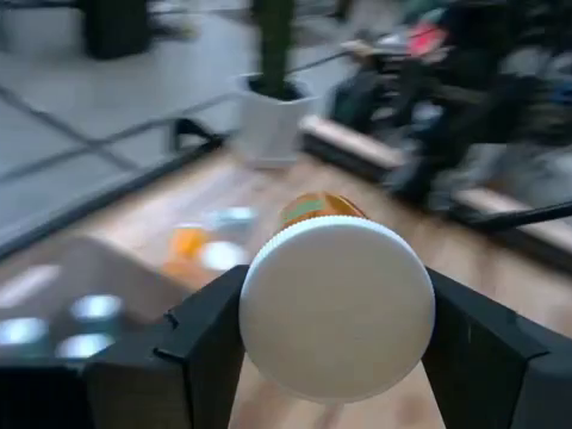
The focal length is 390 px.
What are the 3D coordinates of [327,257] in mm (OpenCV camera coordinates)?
(9, 9, 84)

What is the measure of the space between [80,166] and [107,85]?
1.135m

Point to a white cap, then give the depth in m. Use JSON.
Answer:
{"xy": [335, 312], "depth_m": 0.085}

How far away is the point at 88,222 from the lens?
21.51 inches

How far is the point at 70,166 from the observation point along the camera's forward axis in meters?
2.092

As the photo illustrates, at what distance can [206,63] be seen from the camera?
3742 millimetres

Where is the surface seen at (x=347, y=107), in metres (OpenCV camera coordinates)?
(0.331, -0.572, 2.065)

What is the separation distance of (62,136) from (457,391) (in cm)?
262.5

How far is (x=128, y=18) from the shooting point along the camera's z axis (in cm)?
329.4

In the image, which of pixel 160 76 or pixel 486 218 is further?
pixel 160 76

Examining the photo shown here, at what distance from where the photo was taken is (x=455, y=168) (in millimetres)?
688

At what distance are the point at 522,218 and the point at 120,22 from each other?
352.9 centimetres

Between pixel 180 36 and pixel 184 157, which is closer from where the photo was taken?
pixel 184 157

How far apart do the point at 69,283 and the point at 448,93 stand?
0.404m

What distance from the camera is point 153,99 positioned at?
291.8 cm

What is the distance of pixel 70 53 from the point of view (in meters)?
3.258

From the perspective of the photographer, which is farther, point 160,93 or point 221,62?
point 221,62

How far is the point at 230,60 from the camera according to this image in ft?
12.915
